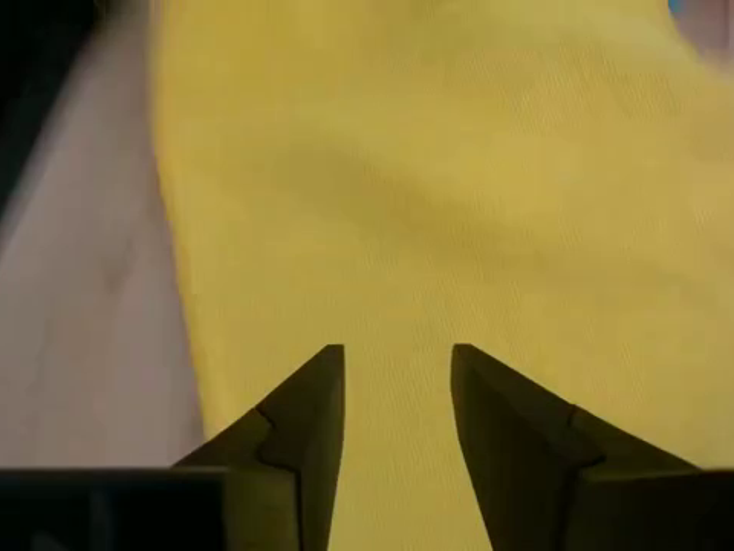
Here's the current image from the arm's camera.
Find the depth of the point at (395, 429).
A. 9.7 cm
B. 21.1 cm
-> B
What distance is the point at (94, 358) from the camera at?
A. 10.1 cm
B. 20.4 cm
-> B
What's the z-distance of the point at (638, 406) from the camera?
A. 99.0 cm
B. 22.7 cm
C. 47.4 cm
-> B
